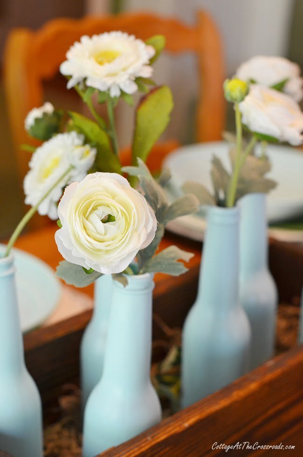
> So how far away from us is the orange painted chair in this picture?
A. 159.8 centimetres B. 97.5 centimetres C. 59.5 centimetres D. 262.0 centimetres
A
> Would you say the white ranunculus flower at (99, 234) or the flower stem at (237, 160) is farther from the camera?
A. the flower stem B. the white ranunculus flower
A
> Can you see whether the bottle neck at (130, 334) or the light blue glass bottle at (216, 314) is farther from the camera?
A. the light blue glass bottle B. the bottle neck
A
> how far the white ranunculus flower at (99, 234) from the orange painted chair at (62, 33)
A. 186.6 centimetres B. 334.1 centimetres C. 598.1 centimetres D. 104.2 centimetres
D
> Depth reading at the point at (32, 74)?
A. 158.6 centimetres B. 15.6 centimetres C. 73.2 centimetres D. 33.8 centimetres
A
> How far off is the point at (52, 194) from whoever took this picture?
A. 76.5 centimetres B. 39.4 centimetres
A
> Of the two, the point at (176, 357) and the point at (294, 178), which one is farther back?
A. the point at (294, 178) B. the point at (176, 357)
A
